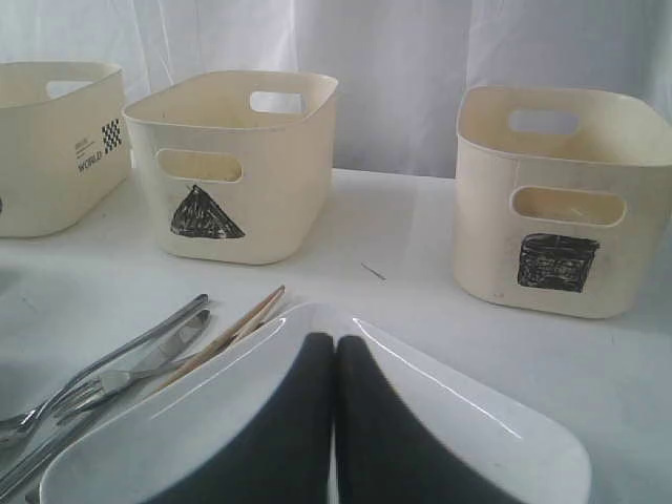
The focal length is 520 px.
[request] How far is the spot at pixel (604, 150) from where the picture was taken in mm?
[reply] ~548 mm
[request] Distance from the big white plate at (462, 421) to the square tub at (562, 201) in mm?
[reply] ~318 mm
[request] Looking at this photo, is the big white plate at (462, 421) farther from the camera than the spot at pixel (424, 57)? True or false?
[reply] False
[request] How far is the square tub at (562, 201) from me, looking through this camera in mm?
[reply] ~562 mm
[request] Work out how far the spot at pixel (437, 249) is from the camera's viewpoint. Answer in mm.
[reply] ~566 mm
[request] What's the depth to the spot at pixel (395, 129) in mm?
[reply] ~743 mm
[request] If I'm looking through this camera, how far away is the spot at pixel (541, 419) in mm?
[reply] ~319 mm
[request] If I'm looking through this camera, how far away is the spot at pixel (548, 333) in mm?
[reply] ~437 mm
